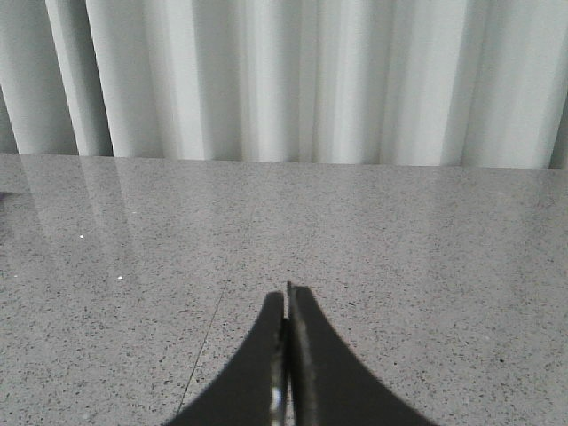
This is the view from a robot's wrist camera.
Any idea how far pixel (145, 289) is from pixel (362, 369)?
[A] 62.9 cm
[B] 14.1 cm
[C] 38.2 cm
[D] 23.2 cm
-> C
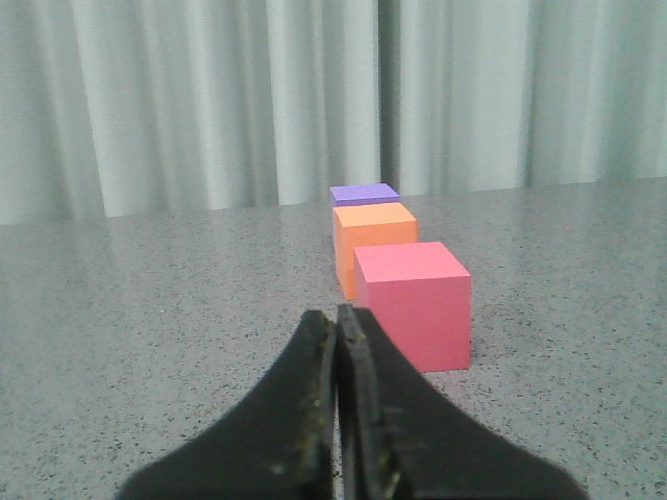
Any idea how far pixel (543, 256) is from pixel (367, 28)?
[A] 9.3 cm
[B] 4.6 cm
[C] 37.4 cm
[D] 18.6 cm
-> C
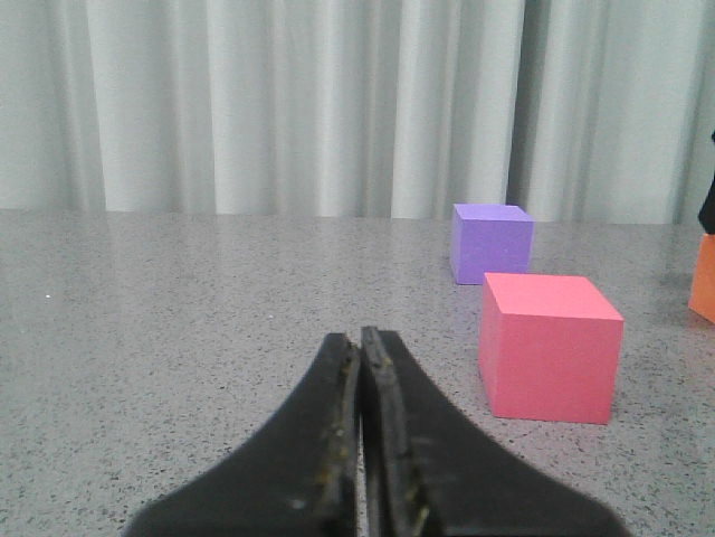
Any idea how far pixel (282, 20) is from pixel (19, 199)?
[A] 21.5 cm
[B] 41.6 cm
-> B
